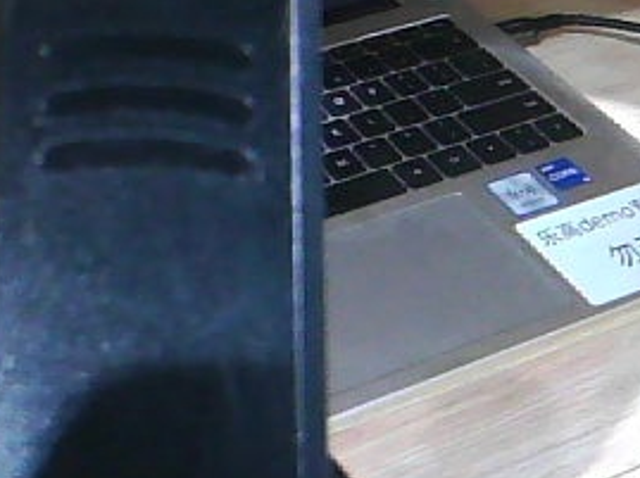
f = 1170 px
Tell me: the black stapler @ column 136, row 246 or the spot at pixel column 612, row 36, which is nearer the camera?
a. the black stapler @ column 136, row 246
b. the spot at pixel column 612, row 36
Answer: a
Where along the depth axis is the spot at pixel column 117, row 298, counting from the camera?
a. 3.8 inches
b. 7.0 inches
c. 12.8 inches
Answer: a
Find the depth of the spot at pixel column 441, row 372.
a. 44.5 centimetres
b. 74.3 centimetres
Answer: a
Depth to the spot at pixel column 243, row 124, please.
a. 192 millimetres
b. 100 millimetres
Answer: b
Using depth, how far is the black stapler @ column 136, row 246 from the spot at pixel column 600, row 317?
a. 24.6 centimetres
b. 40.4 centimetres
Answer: b
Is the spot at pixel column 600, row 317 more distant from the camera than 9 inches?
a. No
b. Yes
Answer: b
